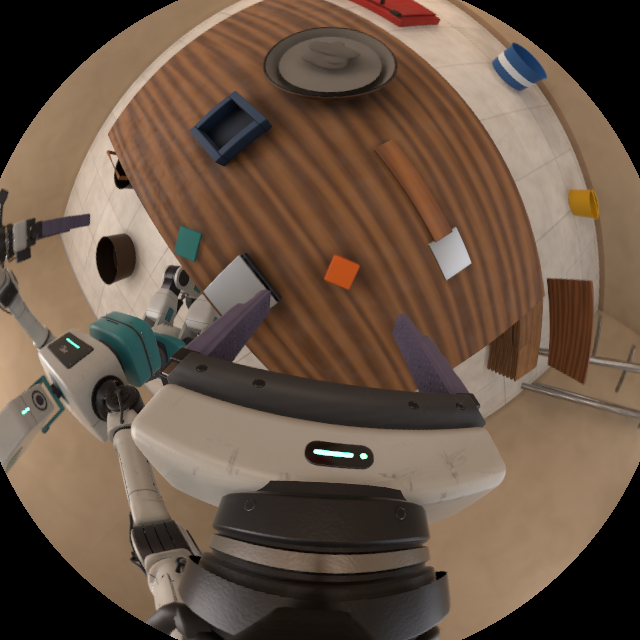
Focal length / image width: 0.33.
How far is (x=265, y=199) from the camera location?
355 mm

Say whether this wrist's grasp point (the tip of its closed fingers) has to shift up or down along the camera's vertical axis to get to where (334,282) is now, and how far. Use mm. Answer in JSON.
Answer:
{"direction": "up", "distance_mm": 61}

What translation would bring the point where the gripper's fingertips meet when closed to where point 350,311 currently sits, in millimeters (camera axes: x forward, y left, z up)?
(229, -50, 11)

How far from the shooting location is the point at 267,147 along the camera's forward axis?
1.014 feet

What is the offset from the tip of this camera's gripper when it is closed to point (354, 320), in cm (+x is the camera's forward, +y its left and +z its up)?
(23.7, -6.0, -0.8)

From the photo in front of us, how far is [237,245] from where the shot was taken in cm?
39.5

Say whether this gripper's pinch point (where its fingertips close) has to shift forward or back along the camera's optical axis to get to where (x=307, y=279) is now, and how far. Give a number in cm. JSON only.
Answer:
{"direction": "forward", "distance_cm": 20.8}

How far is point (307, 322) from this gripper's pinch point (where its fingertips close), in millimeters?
250

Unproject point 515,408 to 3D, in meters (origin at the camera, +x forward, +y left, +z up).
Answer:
(1.436, -2.117, -0.958)

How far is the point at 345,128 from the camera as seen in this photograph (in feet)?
0.94

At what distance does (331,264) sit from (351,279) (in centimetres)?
4.5

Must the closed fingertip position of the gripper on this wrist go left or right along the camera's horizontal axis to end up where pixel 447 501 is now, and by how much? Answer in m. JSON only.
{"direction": "right", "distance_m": 0.024}

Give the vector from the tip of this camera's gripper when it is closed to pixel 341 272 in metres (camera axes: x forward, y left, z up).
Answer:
(0.161, -0.025, 0.078)

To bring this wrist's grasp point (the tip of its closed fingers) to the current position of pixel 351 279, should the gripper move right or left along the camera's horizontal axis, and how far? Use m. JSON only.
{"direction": "right", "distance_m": 0.043}

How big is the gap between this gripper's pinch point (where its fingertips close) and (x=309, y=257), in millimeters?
225

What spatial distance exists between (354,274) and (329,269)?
0.05m

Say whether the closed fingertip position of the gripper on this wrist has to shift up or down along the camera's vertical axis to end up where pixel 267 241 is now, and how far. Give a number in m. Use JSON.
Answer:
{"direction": "up", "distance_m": 0.148}

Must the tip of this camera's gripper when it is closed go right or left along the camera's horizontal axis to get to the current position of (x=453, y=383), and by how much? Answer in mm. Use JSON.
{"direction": "right", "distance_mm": 64}

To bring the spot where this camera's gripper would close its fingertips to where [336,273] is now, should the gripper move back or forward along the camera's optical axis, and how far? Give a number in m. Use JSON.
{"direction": "forward", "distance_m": 0.163}

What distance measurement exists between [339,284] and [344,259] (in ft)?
0.15
